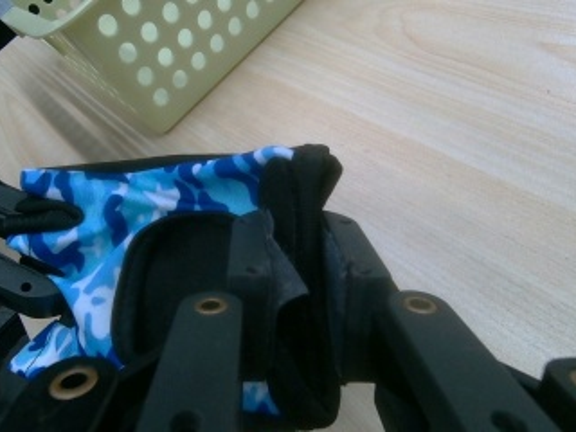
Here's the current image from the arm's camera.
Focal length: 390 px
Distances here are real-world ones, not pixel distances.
the point at (130, 101) → the point at (233, 204) length = 14.2 cm
true distance the point at (476, 247) to the point at (299, 353) = 9.4 cm
camera-to-point at (465, 206) distance = 15.5 cm
